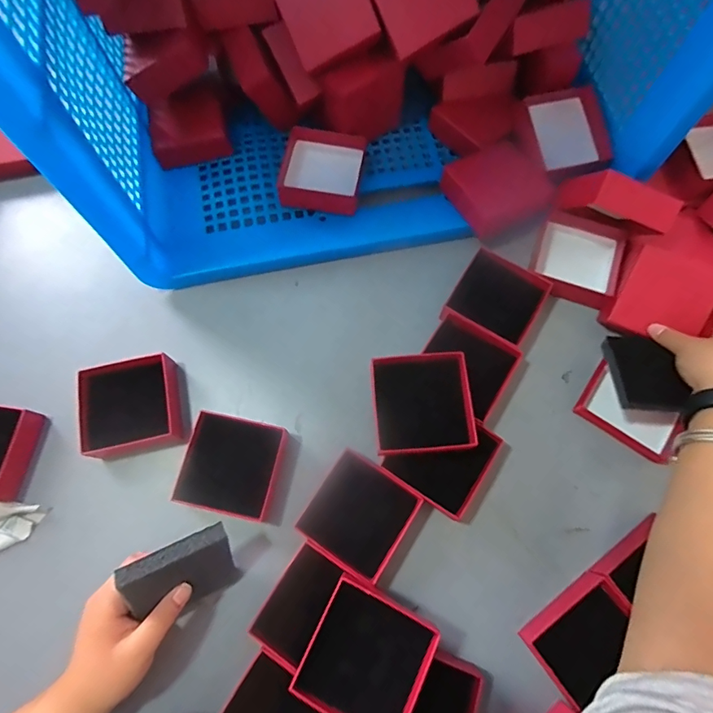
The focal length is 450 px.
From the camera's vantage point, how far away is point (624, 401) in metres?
0.424

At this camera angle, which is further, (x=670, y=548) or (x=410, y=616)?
(x=410, y=616)

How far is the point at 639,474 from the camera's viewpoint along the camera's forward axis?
1.458 ft

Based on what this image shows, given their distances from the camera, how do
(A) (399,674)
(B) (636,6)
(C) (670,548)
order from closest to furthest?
1. (C) (670,548)
2. (A) (399,674)
3. (B) (636,6)

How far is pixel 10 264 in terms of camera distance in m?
0.552

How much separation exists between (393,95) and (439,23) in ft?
0.292

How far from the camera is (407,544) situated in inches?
17.10

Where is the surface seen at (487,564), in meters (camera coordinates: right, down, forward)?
(0.123, 0.196, 0.432)

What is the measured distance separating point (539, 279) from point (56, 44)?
48.5cm

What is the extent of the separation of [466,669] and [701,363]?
0.327 metres

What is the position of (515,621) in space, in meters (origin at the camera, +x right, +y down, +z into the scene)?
(0.144, 0.239, 0.416)

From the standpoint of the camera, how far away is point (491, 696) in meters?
0.397

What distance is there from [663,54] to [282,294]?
0.442 metres

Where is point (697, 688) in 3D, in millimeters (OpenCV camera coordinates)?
(184, 180, 250)

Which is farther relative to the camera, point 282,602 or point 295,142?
point 295,142

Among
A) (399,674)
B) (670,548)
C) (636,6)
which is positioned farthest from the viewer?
(636,6)

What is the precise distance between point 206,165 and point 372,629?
520 millimetres

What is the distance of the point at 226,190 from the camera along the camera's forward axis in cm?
53.5

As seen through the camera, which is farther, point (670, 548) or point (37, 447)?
point (37, 447)

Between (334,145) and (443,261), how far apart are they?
18.8cm

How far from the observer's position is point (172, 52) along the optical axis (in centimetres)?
47.6

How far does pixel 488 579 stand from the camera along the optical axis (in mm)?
428

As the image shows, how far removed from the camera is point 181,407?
1.595 ft
